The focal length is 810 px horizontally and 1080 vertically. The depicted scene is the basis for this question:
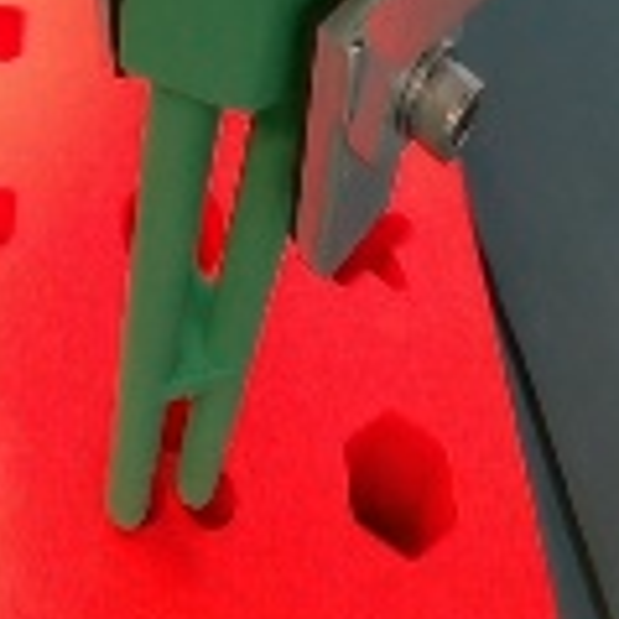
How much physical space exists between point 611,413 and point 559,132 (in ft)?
0.31

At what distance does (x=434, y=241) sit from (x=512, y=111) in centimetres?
10.1

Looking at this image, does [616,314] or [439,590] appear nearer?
[439,590]

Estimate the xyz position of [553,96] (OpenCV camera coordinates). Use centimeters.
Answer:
(10.3, -6.9, 36.1)

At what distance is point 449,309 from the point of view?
0.28 m

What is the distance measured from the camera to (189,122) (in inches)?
5.24

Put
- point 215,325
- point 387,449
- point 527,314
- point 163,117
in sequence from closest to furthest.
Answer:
point 163,117
point 215,325
point 387,449
point 527,314

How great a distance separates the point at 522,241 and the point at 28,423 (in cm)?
21.5

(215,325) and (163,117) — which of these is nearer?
(163,117)

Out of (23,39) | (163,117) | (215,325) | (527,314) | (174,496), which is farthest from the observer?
(527,314)

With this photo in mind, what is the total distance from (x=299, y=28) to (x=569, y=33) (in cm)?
27.5

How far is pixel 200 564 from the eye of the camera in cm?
22.1

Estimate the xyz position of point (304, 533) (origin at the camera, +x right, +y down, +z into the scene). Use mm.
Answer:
(-2, 47, 232)

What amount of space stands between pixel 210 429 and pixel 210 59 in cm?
9.2

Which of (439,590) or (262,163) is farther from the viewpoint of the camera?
(439,590)

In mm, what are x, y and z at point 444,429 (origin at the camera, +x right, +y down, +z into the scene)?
(41, 28, 260)

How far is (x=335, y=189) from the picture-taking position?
12.9cm

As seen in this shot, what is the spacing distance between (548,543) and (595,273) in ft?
0.26

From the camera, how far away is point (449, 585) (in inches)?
9.31

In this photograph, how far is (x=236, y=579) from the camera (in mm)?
221

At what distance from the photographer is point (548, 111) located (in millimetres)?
361

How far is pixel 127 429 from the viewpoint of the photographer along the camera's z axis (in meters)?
0.19

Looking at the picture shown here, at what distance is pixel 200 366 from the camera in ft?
0.59
